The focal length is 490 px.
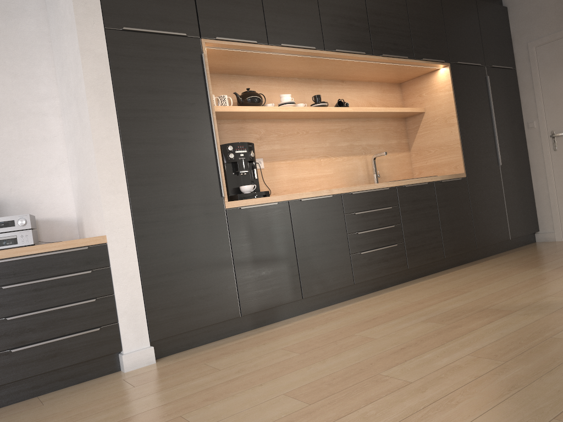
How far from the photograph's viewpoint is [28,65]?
3.04m

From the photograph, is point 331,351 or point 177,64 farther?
point 177,64

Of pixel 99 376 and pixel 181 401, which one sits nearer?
pixel 181 401

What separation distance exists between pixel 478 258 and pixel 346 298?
1.75 m

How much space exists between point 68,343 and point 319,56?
8.66 feet

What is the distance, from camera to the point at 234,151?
3.29 metres

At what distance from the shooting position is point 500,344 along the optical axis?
2213 millimetres

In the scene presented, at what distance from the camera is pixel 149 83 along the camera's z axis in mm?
2862

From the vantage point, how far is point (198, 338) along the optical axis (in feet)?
9.72

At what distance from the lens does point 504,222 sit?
494 cm

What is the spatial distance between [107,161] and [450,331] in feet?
6.70

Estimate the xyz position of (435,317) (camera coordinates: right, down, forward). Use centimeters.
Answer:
(90, 62, 284)

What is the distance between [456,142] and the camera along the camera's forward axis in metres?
4.64

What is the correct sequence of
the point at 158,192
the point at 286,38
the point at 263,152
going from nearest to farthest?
the point at 158,192 < the point at 286,38 < the point at 263,152

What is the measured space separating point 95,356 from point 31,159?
4.27ft

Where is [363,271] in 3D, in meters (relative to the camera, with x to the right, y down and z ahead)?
(0.63, 0.47, 3.73)

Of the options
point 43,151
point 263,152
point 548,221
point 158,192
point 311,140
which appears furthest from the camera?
point 548,221

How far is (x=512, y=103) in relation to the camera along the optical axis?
17.1ft

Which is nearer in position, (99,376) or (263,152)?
(99,376)

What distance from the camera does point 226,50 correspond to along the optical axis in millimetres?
3319

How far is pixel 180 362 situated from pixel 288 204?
1.27 metres

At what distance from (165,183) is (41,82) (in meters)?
1.08

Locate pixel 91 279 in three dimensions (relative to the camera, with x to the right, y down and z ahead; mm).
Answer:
(-1008, 363, 2586)
